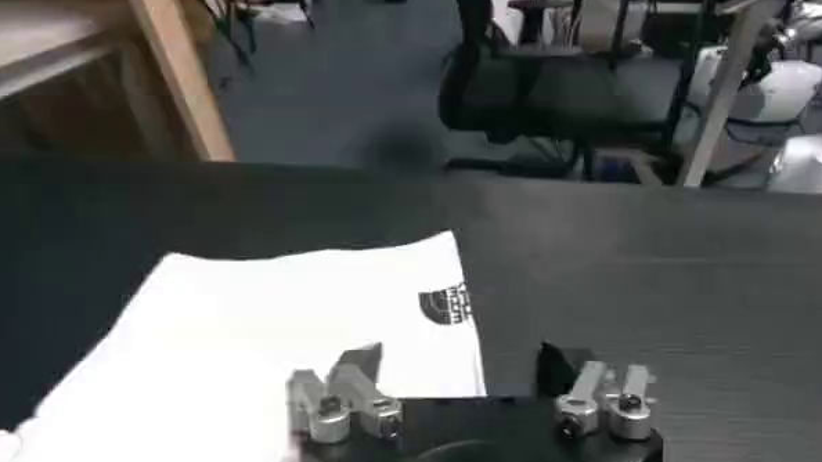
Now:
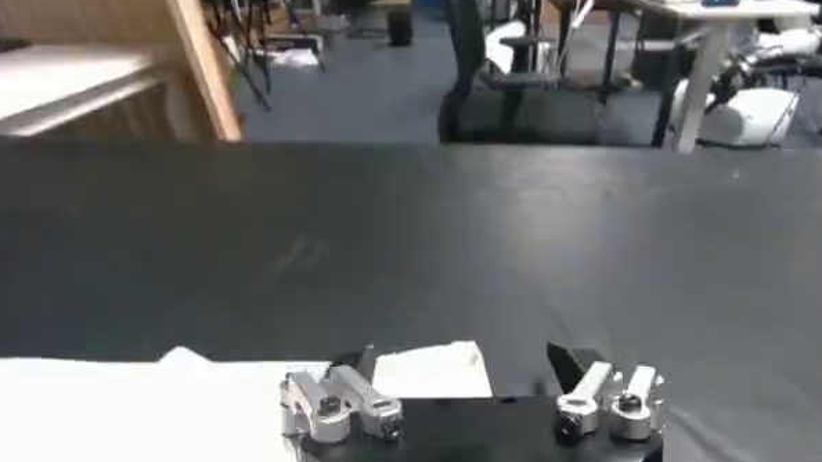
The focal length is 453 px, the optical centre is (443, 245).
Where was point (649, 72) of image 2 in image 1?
[661, 36]
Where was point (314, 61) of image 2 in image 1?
[302, 17]
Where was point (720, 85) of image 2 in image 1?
[753, 60]
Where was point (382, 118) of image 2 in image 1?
[376, 84]
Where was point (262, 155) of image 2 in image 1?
[213, 189]
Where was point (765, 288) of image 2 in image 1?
out of view
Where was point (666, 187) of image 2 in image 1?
[795, 269]
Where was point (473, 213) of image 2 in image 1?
[521, 319]
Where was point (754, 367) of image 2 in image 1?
out of view
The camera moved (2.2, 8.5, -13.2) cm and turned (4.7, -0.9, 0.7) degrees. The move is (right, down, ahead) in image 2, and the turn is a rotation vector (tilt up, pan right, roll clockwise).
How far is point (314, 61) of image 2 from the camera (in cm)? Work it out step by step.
Match in image 1: (302, 17)
Lens distortion: small
With the camera's turn undone = (302, 17) rotated by (-4.7, 0.9, -0.7) degrees = (312, 64)
Shift in y = 64 - 61 = 3 px, too small to triangulate
Depth ~ 438.6 cm
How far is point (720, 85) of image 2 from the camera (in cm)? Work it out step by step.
Match in image 1: (753, 60)
Lens distortion: small
With the camera's turn undone = (753, 60) rotated by (-4.7, 0.9, -0.7) degrees = (752, 97)
Shift in x = 752 - 720 = 32 px
Pixels from centre = 752 - 443 = 309 px
Depth = (focal length * move right - pixels from centre * move ahead) / shift = (453 * 2.2 - 309 * (-13.2)) / 32 = (996.6 - (-4078.8)) / 32 = 5075.4 / 32 = 158.6 cm
